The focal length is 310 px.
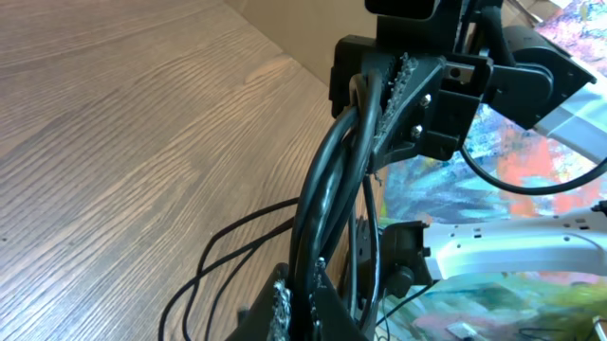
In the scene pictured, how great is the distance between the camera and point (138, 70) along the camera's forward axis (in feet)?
1.775

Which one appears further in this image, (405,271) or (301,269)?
(405,271)

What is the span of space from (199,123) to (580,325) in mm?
1530

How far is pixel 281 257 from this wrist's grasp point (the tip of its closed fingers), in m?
0.409

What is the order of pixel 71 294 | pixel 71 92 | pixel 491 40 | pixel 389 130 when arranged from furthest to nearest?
pixel 71 92 > pixel 71 294 > pixel 491 40 > pixel 389 130

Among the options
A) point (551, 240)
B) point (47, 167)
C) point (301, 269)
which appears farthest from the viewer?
point (47, 167)

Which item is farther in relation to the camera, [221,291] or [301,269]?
[221,291]

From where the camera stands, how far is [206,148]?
0.528m

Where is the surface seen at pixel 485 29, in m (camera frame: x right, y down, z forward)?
(0.138, -0.108, 0.233)

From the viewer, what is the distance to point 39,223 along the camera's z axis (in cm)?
33.7

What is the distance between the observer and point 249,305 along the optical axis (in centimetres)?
41.8

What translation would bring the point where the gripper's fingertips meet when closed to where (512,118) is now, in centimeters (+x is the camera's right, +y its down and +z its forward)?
(17.7, -7.8, 16.3)

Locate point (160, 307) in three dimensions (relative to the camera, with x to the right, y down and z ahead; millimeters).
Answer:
(-168, 159, 357)

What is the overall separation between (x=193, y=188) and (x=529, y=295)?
132.1 cm

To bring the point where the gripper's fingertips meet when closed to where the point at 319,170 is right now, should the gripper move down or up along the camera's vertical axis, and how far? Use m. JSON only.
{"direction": "up", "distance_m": 0.034}

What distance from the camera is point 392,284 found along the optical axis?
1.359 feet

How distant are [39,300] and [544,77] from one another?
1.605ft

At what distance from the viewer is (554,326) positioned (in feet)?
3.960

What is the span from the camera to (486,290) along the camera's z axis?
122.1 centimetres

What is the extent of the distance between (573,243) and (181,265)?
1.504 ft

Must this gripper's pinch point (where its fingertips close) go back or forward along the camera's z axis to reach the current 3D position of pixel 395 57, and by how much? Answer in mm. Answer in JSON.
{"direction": "forward", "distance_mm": 97}

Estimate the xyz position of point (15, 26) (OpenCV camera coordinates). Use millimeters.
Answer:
(-429, -214, 455)

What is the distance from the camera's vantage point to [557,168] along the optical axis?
2.835 ft

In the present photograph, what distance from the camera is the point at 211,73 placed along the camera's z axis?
0.647 metres

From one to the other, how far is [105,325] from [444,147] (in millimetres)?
369

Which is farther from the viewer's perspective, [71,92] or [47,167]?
[71,92]

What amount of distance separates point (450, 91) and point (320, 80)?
2.465 ft
